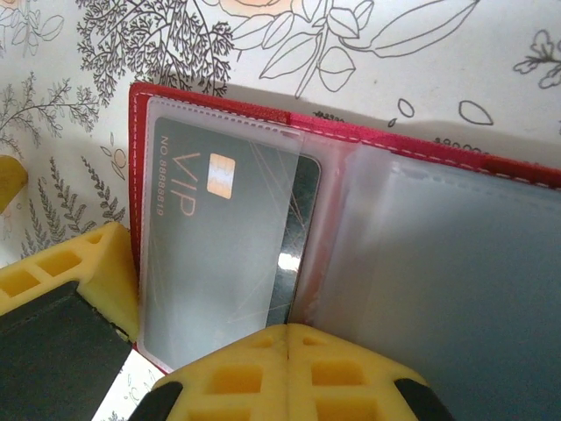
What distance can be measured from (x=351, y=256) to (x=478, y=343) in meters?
0.031

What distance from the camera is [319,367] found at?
0.231ft

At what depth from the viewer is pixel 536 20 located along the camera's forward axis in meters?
0.058

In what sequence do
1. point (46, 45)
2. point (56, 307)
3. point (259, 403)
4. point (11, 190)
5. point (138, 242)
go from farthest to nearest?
point (11, 190) > point (46, 45) > point (138, 242) > point (56, 307) > point (259, 403)

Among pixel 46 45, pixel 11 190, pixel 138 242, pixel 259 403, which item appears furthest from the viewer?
pixel 11 190

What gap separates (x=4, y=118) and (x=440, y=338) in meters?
0.228

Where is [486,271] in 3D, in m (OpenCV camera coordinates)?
(0.039, 0.012, 0.066)

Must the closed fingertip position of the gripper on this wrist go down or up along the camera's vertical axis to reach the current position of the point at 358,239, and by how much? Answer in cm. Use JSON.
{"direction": "up", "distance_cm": 2.9}

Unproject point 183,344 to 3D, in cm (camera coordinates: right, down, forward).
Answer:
(-3.3, 4.4, 11.2)

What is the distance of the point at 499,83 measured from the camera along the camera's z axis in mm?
63

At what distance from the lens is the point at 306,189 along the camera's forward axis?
0.081 metres

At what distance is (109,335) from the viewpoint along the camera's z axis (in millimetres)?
107

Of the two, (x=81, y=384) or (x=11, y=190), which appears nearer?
(x=81, y=384)

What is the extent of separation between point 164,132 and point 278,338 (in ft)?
0.217

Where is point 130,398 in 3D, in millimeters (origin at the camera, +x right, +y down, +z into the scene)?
(-71, 87, 156)

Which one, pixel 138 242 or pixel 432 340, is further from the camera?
pixel 138 242

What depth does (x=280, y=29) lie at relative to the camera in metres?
0.085

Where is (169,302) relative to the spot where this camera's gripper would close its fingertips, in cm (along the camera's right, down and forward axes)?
(-3.8, -0.5, 1.9)

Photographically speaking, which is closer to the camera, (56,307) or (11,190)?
(56,307)

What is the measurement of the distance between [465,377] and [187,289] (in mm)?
77

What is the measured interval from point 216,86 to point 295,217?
0.154 ft

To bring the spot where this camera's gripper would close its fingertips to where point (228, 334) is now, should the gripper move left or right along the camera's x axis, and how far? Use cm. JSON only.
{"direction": "left", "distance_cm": 1.7}

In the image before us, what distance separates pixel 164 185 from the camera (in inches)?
4.10

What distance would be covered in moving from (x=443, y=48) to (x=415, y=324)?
57mm

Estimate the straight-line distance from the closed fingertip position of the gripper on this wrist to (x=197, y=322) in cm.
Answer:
3.1

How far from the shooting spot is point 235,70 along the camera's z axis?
95 millimetres

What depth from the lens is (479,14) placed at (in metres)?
0.063
